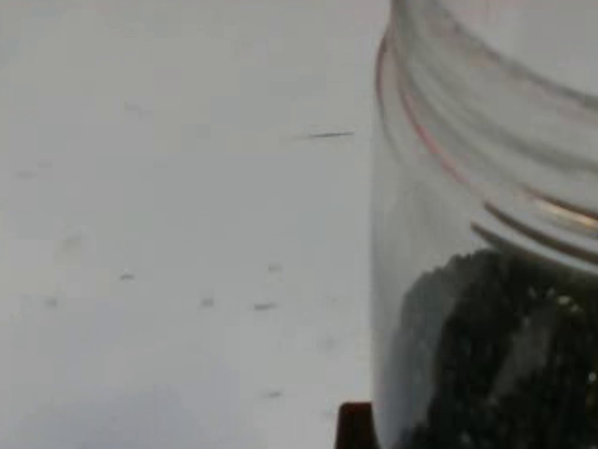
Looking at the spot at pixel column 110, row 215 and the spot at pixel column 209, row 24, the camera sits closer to the spot at pixel column 110, row 215.
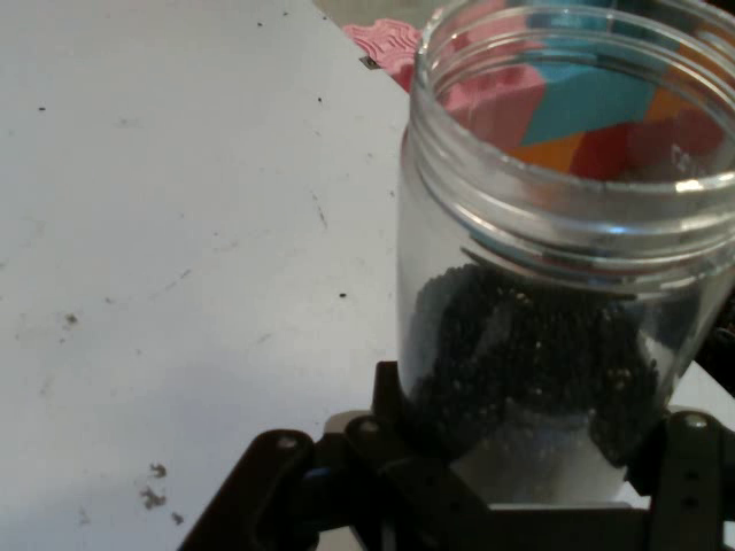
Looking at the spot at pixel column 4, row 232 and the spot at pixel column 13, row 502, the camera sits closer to the spot at pixel column 13, row 502.
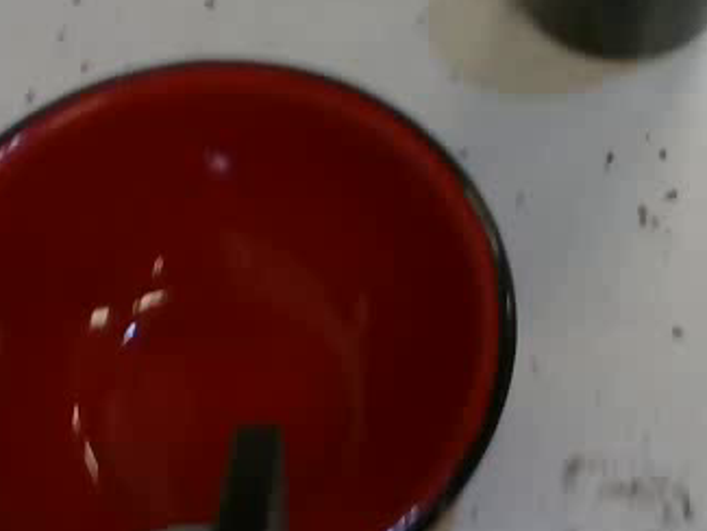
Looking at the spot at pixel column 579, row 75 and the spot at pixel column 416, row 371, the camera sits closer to the spot at pixel column 416, row 371.
